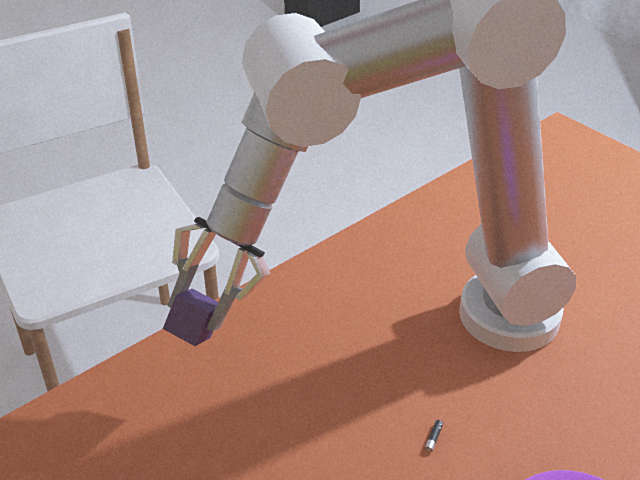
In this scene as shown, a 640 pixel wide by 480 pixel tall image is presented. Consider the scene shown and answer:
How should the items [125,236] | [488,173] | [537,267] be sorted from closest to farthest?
[488,173]
[537,267]
[125,236]

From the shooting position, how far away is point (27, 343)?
2.183m

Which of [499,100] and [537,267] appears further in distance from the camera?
[537,267]

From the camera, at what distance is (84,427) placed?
3.407 feet

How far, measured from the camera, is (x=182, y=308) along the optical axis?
0.988m

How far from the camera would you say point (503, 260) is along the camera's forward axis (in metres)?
1.071

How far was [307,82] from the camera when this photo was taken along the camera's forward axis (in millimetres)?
880

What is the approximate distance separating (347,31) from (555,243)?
0.587m

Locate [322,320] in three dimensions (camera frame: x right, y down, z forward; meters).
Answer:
(0.003, 0.113, 1.182)

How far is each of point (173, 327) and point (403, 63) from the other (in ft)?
1.324

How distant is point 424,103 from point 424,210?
190.3 cm

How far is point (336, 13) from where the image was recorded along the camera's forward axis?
12.228ft

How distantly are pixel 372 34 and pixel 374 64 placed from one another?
31 millimetres

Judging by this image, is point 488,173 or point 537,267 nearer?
point 488,173

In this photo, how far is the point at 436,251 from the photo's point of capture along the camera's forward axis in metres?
1.298

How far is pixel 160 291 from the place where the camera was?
232.5 centimetres

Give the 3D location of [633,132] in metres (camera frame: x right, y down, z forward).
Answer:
(1.132, -0.388, 3.055)
